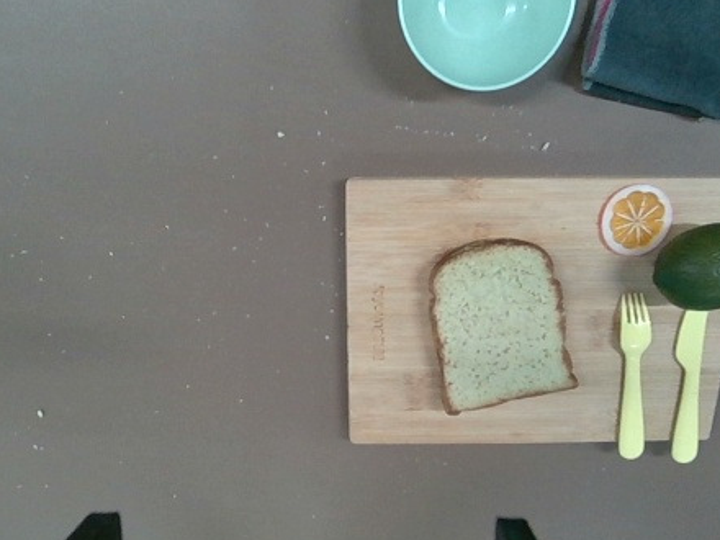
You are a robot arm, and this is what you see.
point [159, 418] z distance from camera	580 mm.
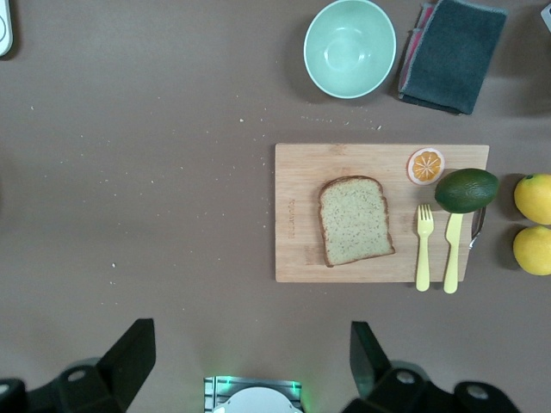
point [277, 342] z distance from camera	637 mm.
